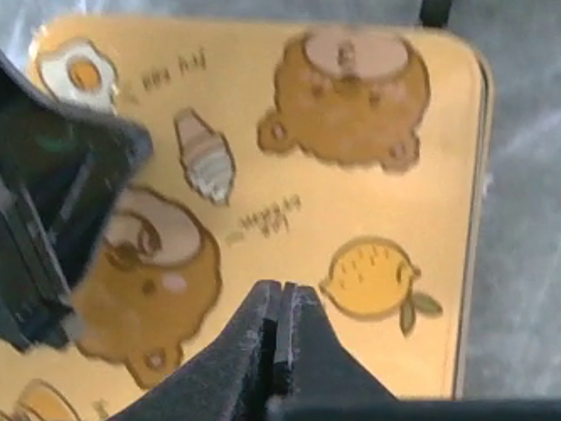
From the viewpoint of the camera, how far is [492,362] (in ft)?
1.019

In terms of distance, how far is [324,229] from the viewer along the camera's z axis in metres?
0.268

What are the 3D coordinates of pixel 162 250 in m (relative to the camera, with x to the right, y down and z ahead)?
(-0.045, 0.015, 0.284)

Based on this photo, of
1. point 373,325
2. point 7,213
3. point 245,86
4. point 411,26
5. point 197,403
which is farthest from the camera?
point 411,26

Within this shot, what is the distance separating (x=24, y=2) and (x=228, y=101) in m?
0.167

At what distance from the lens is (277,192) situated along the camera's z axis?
10.82 inches

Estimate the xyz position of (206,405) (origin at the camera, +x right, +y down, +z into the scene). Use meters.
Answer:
(-0.008, 0.022, 0.085)

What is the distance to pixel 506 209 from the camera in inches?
12.52

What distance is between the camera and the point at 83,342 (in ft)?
0.945

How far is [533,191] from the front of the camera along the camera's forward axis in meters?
0.316

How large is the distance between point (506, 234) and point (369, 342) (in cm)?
9.7

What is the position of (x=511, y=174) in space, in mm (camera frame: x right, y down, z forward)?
(103, -16, 320)

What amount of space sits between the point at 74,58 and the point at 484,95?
0.533ft

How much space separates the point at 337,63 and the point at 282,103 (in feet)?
0.085

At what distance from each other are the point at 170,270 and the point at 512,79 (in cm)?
17.3

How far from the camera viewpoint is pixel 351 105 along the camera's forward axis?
0.271m

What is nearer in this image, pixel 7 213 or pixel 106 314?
pixel 7 213

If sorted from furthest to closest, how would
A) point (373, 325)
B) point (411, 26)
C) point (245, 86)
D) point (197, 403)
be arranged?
point (411, 26) → point (245, 86) → point (373, 325) → point (197, 403)

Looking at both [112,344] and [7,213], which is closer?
[7,213]

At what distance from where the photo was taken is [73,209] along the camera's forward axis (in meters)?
0.240

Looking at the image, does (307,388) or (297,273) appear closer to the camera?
(307,388)

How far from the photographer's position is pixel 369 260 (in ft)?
0.859

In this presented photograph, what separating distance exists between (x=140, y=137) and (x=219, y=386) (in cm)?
19.3
